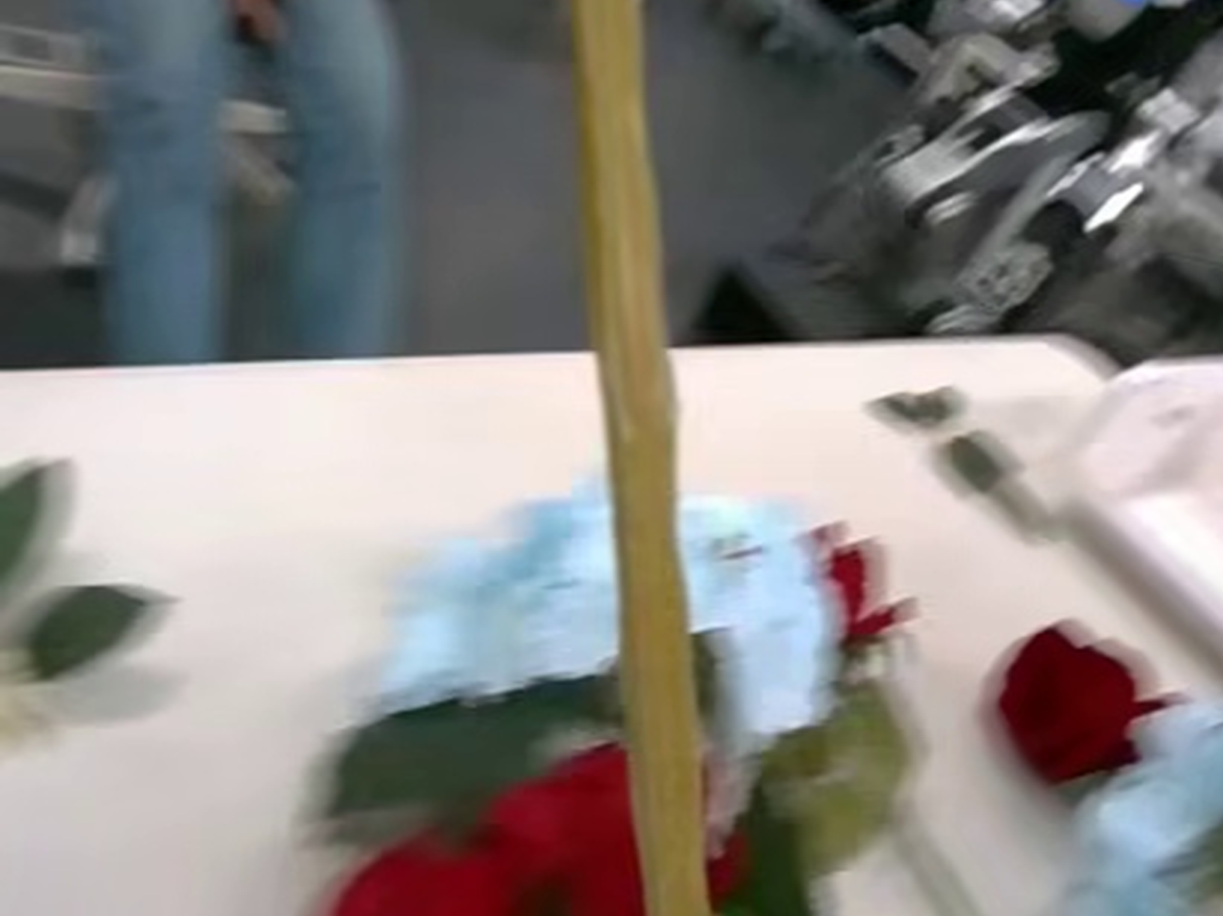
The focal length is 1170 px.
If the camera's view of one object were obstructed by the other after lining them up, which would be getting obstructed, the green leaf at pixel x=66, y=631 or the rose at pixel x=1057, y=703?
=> The rose
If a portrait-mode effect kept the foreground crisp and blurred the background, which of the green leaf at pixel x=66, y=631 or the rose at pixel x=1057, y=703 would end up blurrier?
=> The rose
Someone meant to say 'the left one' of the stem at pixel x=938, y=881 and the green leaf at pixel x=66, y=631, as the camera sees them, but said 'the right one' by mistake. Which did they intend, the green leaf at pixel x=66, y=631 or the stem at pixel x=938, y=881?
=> The green leaf
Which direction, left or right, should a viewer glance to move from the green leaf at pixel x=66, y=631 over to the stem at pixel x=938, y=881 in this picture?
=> Right
